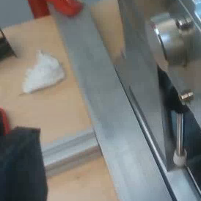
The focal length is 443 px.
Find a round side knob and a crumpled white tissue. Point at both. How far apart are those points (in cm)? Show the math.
Round side knob: at (169, 38), depth ≈ 28.5 cm
Crumpled white tissue: at (42, 71), depth ≈ 61.6 cm
Offset in the image plane ≈ 17.5 cm
Depth offset = 61.6 - 28.5 = 33.1 cm
Total distance = √(offset in the image plane² + depth offset²) = √(17.5² + 33.1²) = 37.4 cm
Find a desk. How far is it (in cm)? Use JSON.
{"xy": [26, 108], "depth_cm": 60.9}
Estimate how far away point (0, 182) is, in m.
0.093
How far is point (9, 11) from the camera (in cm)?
78.9
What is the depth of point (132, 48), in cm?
46.3
